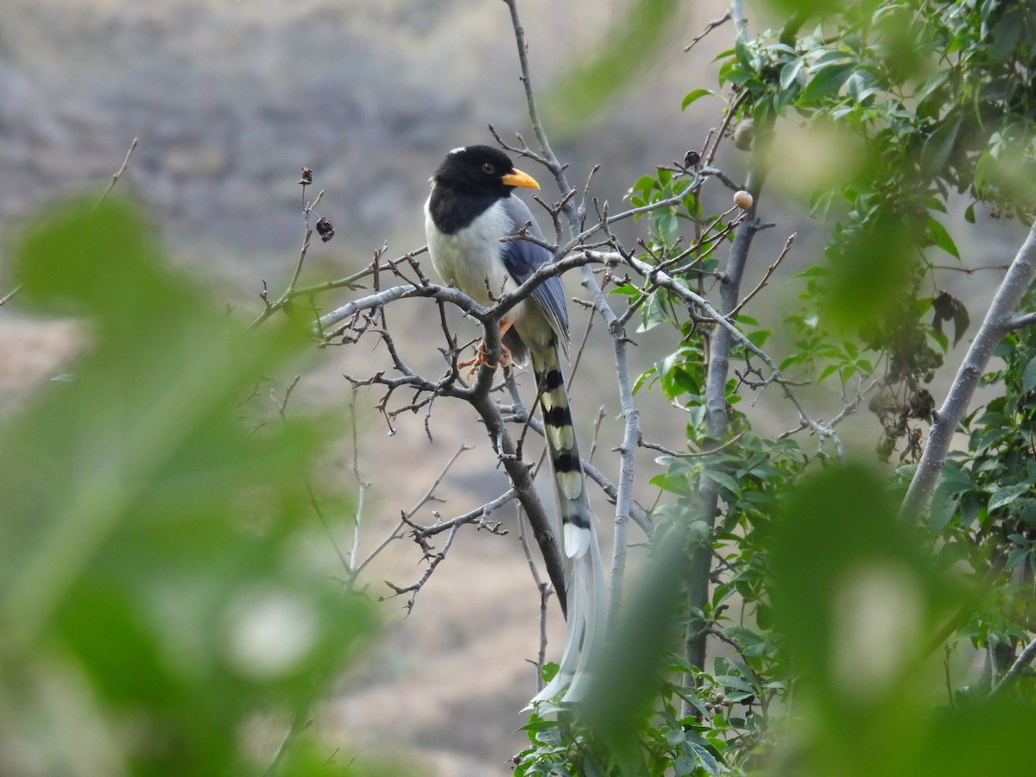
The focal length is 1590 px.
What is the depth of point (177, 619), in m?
0.628
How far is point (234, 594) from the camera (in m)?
0.630
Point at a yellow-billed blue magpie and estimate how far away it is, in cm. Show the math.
Pixel: (537, 336)
Edge pixels: (470, 149), (582, 692)
Size in the image = √((582 − 470)² + (692 − 149)²) = 554 px
Real size ≈ 57.0 cm
Distance from the camera = focal length × real size / size in the image = 1590 × 57.0 / 554 = 163.6 cm
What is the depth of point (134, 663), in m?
0.629
